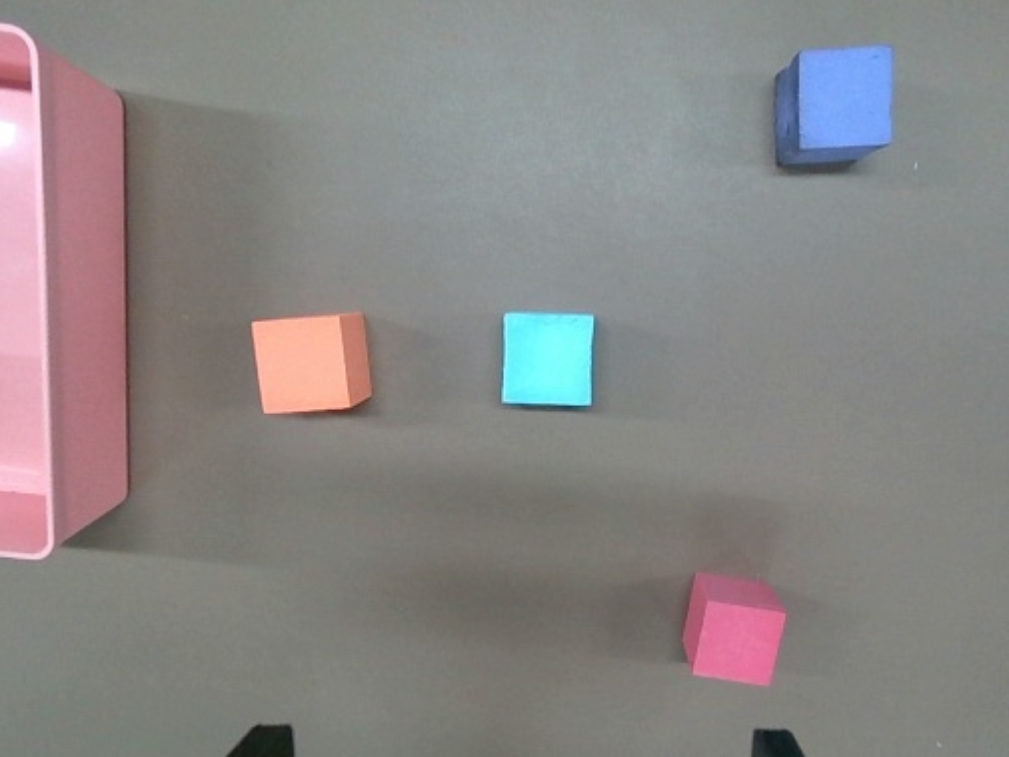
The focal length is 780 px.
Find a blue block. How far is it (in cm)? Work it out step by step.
Location: (834, 100)
Edges: (776, 105), (890, 105)
Span in the image = 890 - 776 = 114 px
Physical span: about 7.3 cm
Distance from the camera = focal length * physical span / span in the image = 780 * 7.3 / 114 = 49.9 cm
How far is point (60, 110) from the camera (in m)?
0.465
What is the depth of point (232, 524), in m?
0.604
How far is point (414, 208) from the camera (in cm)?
55.6
